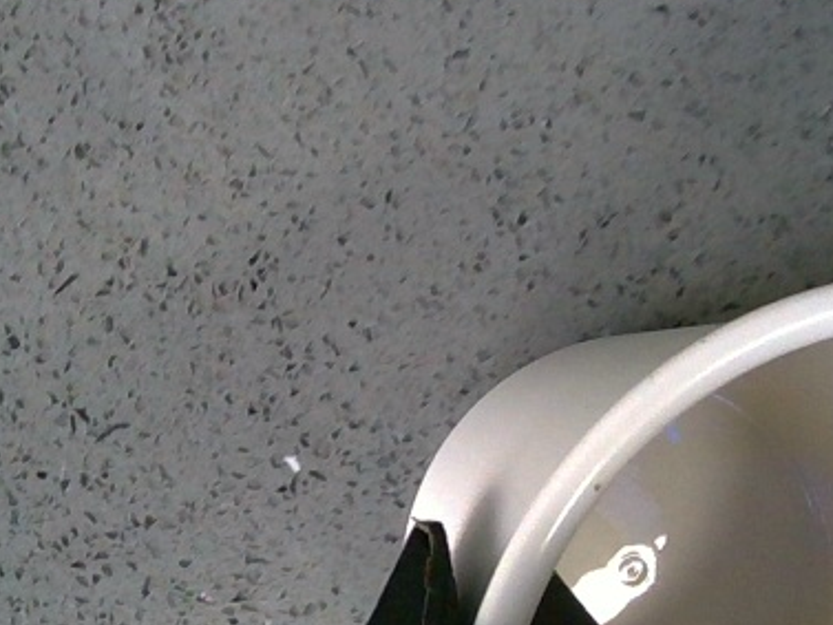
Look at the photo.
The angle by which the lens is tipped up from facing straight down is 7°.
